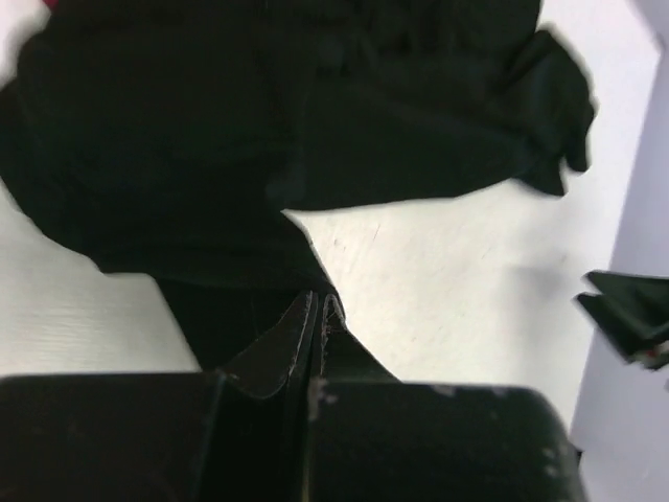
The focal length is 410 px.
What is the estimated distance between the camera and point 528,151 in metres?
0.43

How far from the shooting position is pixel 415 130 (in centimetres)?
31.6

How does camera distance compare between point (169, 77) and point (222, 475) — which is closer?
point (222, 475)

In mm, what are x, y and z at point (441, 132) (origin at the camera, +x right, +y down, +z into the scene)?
(89, -100, 332)

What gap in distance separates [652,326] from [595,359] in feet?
1.44

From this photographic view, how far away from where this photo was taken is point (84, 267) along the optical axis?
226 mm

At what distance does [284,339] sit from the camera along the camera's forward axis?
0.10 m

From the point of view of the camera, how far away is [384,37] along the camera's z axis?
0.30 meters

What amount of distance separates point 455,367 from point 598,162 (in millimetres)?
402

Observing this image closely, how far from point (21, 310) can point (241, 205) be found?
0.13 m

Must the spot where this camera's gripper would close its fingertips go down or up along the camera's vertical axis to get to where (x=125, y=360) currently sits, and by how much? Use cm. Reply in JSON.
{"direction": "down", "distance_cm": 4.6}

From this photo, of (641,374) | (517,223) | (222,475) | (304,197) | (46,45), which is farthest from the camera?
(641,374)

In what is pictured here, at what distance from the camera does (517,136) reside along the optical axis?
39.8 cm

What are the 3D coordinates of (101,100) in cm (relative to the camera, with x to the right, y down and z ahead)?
(-10.6, -7.1, 18.7)

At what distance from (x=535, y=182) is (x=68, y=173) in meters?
0.47

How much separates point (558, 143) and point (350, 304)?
1.061 feet

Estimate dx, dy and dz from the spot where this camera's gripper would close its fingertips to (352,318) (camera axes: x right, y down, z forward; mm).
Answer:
(23, 37, 207)

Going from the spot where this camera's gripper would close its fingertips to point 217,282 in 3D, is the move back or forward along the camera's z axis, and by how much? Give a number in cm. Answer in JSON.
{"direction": "forward", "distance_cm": 7.3}

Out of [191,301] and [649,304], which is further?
[649,304]

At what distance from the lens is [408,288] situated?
394 millimetres

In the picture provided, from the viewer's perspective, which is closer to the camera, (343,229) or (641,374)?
(343,229)

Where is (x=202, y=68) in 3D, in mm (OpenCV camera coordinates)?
(-64, -93, 202)

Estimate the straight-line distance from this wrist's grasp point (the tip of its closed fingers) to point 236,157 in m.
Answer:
0.11

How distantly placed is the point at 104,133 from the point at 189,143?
0.126 feet

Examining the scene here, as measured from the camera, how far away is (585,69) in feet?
1.78

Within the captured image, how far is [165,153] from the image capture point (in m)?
0.20

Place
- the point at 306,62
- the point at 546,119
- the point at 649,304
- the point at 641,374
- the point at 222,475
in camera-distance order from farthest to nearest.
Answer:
the point at 641,374 → the point at 546,119 → the point at 649,304 → the point at 306,62 → the point at 222,475
